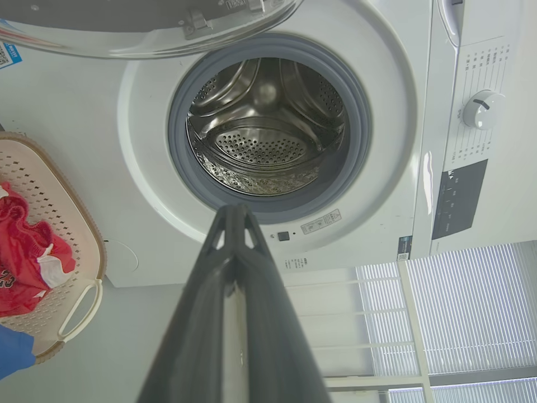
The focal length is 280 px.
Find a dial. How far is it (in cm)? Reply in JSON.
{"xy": [483, 109], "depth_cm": 39.9}
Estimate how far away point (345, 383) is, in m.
1.689
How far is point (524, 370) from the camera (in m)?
1.393
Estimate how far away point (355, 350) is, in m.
1.734
